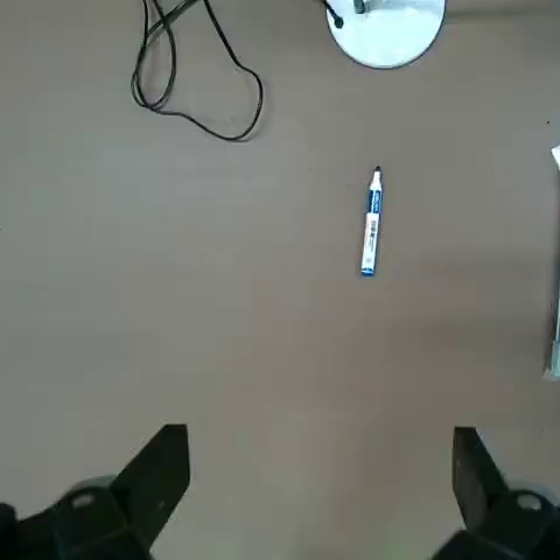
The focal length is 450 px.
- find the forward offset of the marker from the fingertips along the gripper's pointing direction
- about 426 millimeters
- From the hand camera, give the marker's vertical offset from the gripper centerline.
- 118 millimeters up
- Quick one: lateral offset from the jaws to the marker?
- 35 millimeters to the right
